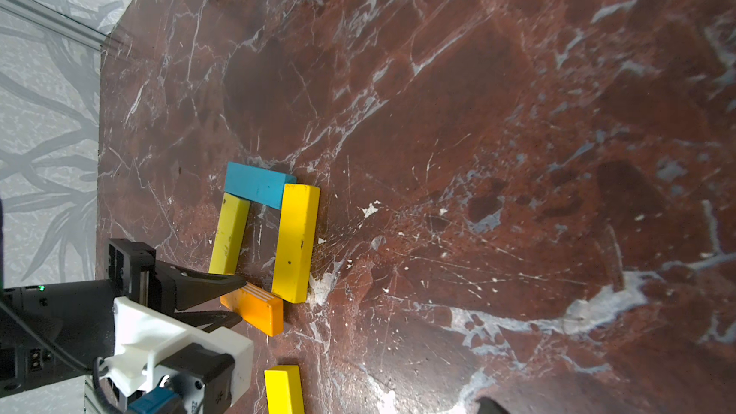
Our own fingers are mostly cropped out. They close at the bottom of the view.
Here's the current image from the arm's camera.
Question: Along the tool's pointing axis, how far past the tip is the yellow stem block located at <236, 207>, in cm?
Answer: The yellow stem block located at <236, 207> is 21.3 centimetres ahead.

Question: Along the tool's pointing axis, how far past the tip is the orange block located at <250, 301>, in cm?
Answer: 15.1 centimetres in the pointing direction.

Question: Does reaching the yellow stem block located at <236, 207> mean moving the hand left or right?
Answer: Going by the photo, left.

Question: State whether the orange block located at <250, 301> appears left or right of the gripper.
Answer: Left.

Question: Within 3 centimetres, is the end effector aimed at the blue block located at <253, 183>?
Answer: No.

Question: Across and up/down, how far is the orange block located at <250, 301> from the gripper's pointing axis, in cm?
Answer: The sideways and vertical offset from the gripper's axis to the orange block located at <250, 301> is 7.2 centimetres to the left and 7.2 centimetres down.

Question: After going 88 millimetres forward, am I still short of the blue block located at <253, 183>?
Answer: Yes.

